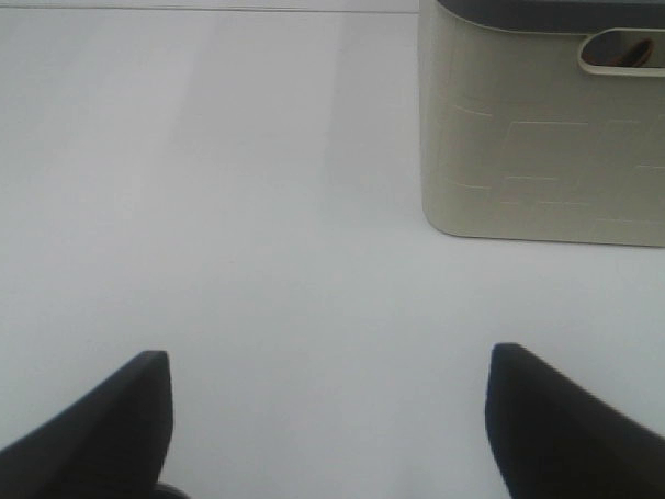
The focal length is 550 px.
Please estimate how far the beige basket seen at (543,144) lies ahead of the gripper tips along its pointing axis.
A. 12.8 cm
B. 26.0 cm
B
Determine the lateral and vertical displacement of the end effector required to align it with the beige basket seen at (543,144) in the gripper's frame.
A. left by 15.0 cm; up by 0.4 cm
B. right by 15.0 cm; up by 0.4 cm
B
